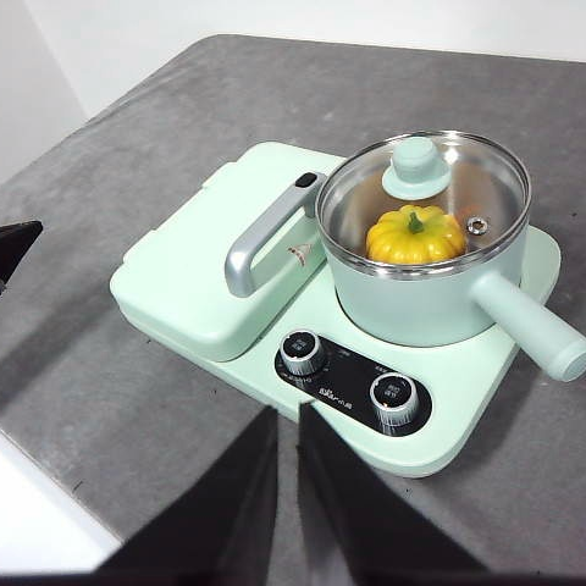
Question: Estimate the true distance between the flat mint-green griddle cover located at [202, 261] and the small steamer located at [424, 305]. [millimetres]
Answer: 217mm

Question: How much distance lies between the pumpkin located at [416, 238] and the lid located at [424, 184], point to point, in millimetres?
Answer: 57mm

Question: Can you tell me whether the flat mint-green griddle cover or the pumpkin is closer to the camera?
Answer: the pumpkin

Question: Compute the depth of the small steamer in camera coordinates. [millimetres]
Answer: 394mm

